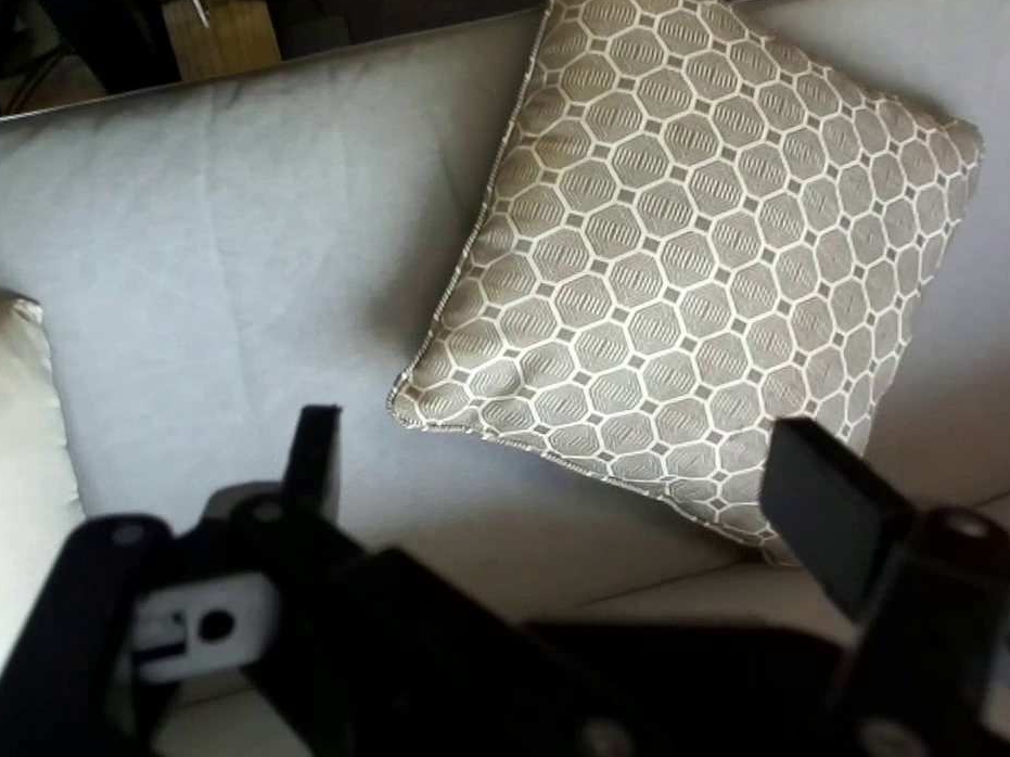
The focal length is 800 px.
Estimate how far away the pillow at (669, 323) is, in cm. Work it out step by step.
True size ≈ 42.7 cm
Endpoints: (606, 483), (782, 39)
Size in pixels = √((782 − 606)² + (483 − 39)²) = 478 px
Depth = focal length × true size / size in pixels = 800 × 42.7 / 478 = 71.5 cm
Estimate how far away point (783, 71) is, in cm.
69.7
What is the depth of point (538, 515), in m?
0.821
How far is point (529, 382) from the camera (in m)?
0.700
